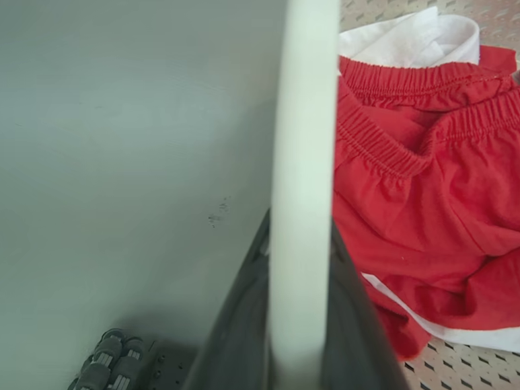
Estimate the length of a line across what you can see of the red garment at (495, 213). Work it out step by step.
Physical size ≈ 18.8 cm
Edges: (491, 348), (501, 48)
Size in pixels = √((501 - 491)² + (348 - 48)²) = 300 px
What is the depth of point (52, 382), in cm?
20.5
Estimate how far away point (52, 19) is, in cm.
18.3
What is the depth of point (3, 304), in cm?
19.3
